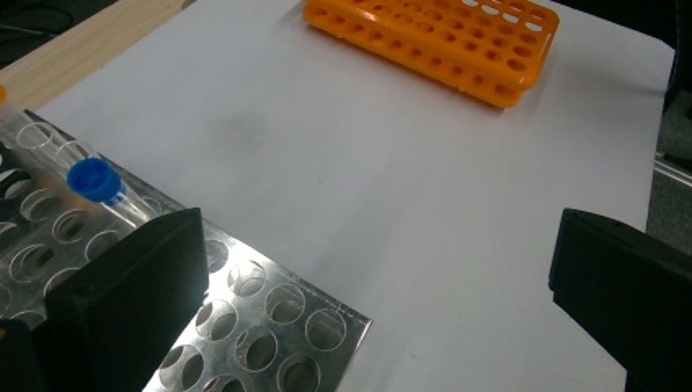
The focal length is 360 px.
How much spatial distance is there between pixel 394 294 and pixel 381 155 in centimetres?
12.1

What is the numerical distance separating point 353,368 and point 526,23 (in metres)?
0.355

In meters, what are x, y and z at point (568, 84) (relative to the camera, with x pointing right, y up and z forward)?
(0.238, 0.120, 0.377)

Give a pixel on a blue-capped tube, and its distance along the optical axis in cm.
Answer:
(93, 178), 14.4 cm

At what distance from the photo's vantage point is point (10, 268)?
17.1 cm

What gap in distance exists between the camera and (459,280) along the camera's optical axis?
0.866 feet

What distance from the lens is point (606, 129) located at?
0.350 meters

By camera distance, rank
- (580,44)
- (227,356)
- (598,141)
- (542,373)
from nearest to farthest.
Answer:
1. (227,356)
2. (542,373)
3. (598,141)
4. (580,44)

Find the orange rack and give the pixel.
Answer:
(441, 41)

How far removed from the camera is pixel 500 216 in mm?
293

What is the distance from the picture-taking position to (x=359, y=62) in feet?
1.204

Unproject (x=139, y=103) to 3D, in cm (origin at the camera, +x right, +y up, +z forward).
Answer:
(-18.7, 8.4, 31.9)

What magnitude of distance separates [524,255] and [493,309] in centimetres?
5.4

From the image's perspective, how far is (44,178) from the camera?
195mm

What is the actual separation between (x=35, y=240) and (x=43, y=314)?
0.130 ft

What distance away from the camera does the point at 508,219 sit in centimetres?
29.3

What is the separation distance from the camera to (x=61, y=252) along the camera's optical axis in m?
0.176

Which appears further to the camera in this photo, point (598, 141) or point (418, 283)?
point (598, 141)

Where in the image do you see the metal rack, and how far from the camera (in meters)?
[270,319], 0.169 meters

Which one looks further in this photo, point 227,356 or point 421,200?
point 421,200
